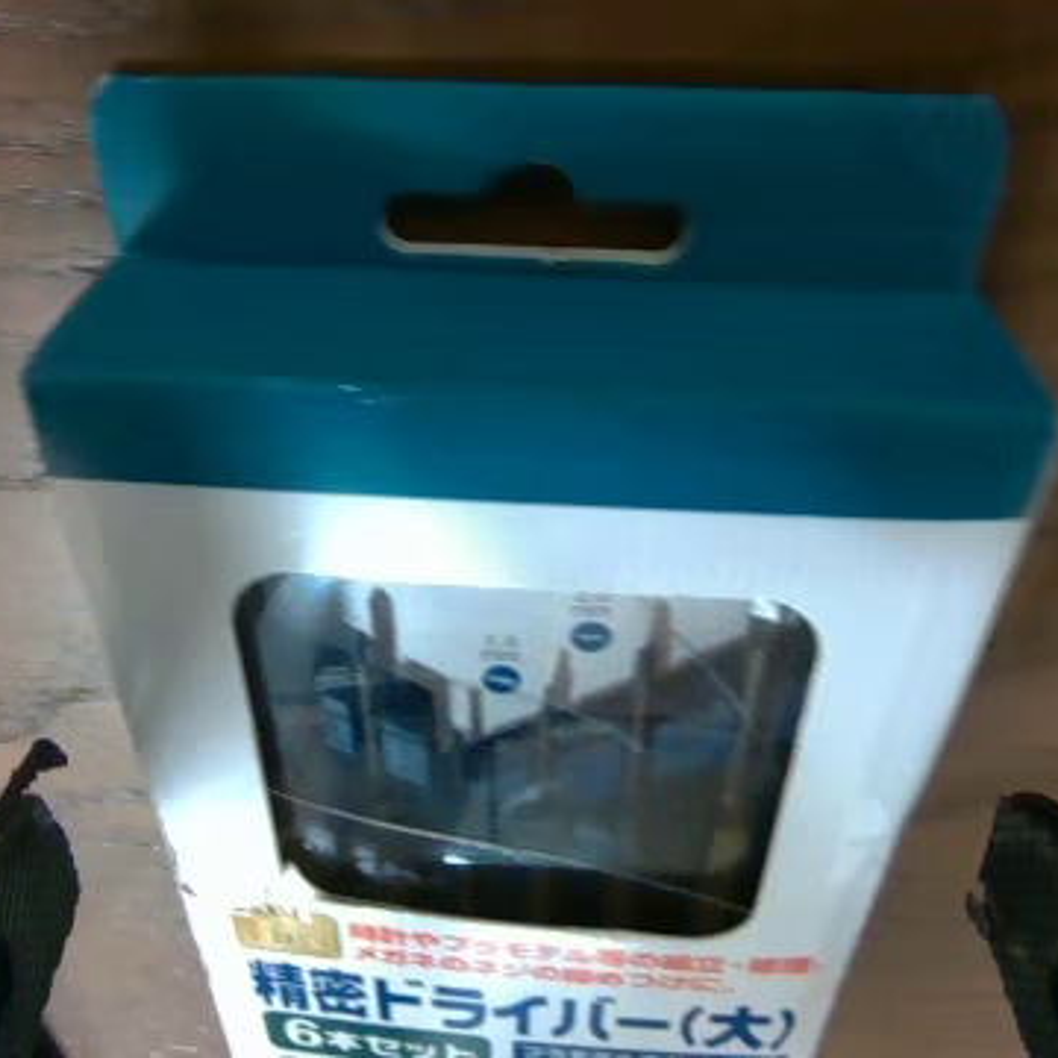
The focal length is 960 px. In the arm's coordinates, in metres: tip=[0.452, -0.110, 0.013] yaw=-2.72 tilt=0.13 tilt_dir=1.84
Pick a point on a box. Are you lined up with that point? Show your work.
Box: at (548, 515)
Spot straight below the gripper: (516, 833)
Gap right in the image ≈ 0.003 m
Gap up in the image ≈ 0.043 m
Image right, in the arm's axes = (cos(yaw), sin(yaw)) = (cos(-2.72), sin(-2.72)) = (-0.912, -0.409)
Image up, in the arm's axes = (-sin(yaw), cos(yaw)) = (0.409, -0.912)
Move = gap right × image right + gap up × image up = 0.003 × (-0.912, -0.409) + 0.043 × (0.409, -0.912) = (0.015, -0.040) m
Goal = tip + move = (0.452, -0.110) + (0.015, -0.040) = (0.467, -0.150) m
Length of the move = √(0.015² + (-0.040)²) = 0.043 m
Lined up (within 0.02 m)? 0.043 ≥ 0.02, so no
